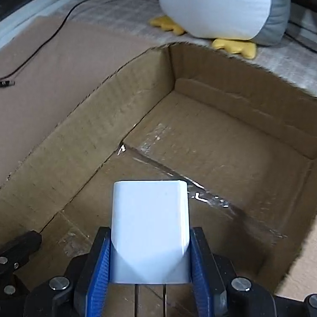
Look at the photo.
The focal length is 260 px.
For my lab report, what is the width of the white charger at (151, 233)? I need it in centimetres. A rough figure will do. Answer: 3
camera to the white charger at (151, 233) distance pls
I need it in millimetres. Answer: 106
